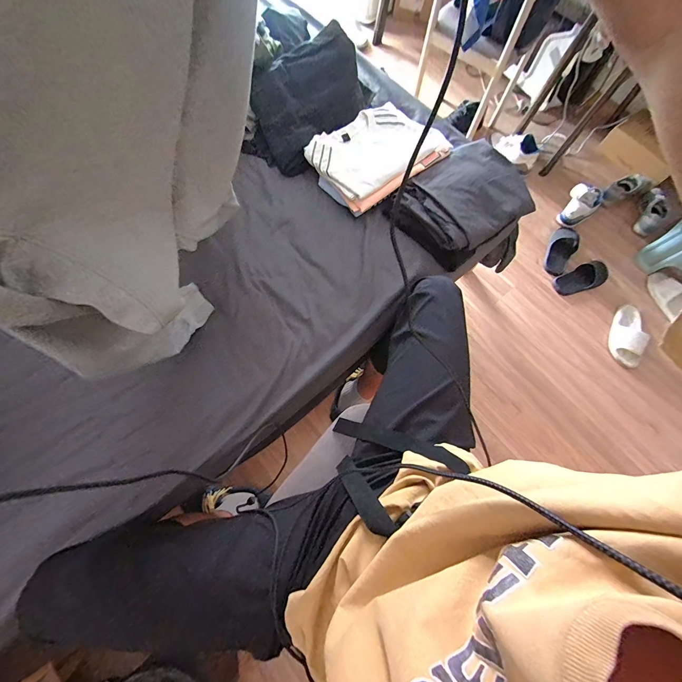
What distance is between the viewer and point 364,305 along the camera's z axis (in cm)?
78.3

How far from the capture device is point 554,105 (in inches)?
63.12

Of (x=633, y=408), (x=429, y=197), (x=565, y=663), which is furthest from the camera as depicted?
(x=633, y=408)

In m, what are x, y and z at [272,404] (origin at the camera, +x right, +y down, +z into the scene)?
(-0.148, 0.137, 0.702)

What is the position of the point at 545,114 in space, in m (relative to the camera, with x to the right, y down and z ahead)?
(1.026, -1.139, 1.636)

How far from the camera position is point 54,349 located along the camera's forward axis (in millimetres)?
454

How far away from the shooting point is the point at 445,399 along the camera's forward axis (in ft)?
2.01

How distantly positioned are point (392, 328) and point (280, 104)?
695 millimetres

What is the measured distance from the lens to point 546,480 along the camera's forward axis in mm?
323

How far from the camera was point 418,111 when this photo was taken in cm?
104.3

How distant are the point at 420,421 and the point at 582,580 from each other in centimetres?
40.1

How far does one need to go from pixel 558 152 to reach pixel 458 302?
1.49 metres

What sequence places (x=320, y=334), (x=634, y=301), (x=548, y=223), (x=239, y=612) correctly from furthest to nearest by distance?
1. (x=548, y=223)
2. (x=634, y=301)
3. (x=320, y=334)
4. (x=239, y=612)

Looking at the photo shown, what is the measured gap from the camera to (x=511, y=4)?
105.7 cm

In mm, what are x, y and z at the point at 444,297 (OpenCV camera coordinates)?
(224, -95, 709)

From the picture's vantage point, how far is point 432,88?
1.63 meters

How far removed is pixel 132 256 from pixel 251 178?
1.778 ft

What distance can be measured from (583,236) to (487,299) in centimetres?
53.9

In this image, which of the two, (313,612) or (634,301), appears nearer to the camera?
(313,612)

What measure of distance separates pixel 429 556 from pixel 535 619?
14.2 cm

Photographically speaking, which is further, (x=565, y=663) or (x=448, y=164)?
(x=448, y=164)

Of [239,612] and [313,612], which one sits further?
[239,612]

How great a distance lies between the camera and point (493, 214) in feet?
2.70
